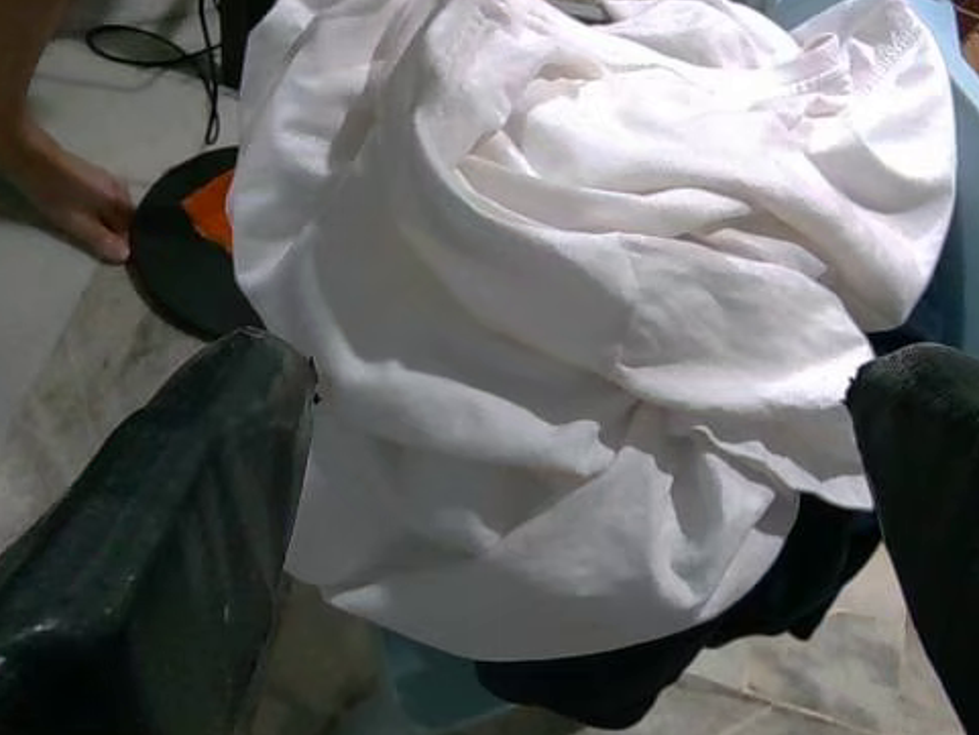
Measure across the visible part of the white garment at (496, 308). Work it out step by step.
True span ≈ 22.3 cm
Endpoints: (243, 285), (866, 342)
Apparent span = sqrt((866 - 243)^2 + (342 - 285)^2) = 626 px
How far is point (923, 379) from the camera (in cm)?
8.8
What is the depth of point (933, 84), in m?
0.422
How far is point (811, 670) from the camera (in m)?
0.956
